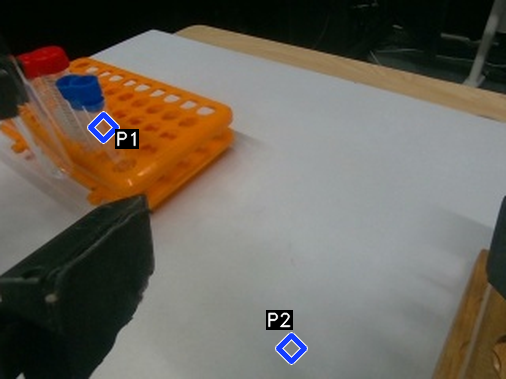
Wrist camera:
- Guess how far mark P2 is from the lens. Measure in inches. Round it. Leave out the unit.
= 8
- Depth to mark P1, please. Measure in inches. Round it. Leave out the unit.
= 10
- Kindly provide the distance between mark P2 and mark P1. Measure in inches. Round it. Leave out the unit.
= 7
